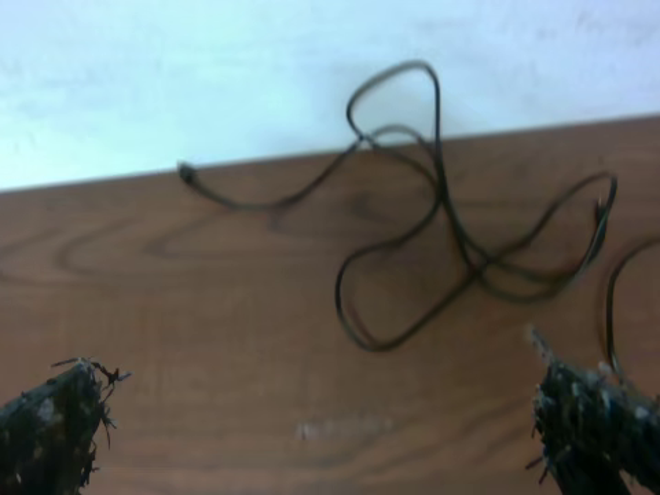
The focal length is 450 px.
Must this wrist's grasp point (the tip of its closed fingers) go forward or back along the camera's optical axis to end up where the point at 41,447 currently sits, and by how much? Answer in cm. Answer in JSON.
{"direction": "back", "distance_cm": 1.9}

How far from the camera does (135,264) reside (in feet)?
1.549

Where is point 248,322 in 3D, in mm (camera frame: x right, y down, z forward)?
(-81, 74, 437)

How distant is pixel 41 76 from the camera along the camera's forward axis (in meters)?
0.398

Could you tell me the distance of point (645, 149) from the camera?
1.710 feet

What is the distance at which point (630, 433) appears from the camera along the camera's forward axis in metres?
0.069

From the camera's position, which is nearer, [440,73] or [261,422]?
[261,422]

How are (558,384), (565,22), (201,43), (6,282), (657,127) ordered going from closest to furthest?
1. (558,384)
2. (201,43)
3. (565,22)
4. (6,282)
5. (657,127)

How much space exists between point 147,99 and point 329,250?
9.43 inches

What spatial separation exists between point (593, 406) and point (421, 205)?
42.9 cm

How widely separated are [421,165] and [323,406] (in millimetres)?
289

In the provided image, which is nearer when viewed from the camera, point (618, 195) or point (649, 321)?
point (649, 321)

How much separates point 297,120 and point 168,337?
26.5cm

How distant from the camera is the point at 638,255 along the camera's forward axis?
0.458 meters

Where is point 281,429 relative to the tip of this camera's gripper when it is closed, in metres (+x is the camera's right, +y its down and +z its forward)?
(-0.038, 0.125, 0.294)

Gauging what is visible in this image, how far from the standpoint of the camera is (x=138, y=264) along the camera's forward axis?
1.549ft

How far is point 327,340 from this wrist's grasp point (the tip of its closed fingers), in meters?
0.336

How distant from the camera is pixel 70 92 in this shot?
1.368 feet

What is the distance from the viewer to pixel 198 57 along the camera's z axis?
402 millimetres

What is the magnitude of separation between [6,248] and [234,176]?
0.897 ft

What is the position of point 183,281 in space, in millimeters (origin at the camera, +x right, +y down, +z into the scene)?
(-154, 35, 461)

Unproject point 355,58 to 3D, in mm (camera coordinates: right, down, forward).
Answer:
(24, -181, 427)

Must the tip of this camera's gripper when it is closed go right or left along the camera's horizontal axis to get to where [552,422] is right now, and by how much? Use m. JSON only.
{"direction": "right", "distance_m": 0.047}

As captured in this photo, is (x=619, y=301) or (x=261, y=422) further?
(x=619, y=301)

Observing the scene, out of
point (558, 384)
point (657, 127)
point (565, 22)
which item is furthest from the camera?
point (657, 127)

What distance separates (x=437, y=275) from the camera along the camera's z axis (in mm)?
454

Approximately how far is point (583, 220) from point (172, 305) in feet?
1.432
